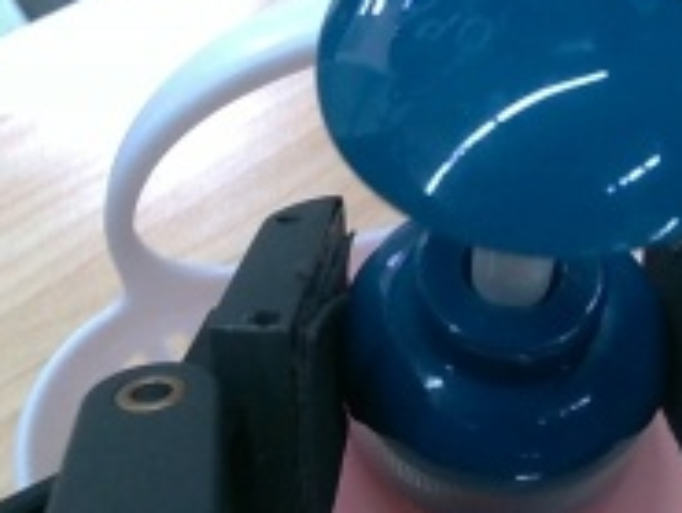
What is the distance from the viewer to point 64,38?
0.342 m

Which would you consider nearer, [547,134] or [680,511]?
[547,134]

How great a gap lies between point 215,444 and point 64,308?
0.691ft

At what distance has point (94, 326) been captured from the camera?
0.143m

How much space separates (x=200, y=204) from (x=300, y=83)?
0.064 m

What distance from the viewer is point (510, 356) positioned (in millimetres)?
68

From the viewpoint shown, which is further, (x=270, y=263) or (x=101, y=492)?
(x=270, y=263)

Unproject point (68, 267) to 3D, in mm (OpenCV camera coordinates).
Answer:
(-87, 4, 273)

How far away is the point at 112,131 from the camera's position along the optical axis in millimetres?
308

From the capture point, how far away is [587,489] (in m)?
0.078

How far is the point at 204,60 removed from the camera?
109 mm

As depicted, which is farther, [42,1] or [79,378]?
[42,1]

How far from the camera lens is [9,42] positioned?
1.132 ft

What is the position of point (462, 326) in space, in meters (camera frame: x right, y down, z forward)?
(0.011, 0.006, 0.069)

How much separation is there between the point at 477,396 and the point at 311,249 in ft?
0.102

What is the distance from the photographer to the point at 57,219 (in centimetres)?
28.6

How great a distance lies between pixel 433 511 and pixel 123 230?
68 millimetres
